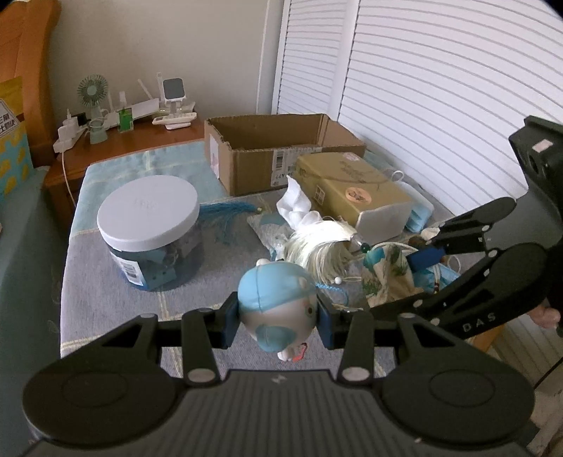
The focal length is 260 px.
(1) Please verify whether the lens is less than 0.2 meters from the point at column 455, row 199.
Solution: no
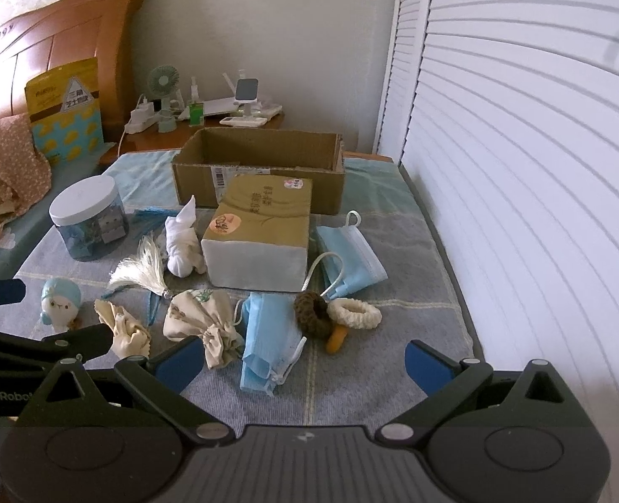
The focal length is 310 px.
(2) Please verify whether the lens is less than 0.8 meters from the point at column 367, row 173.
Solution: yes
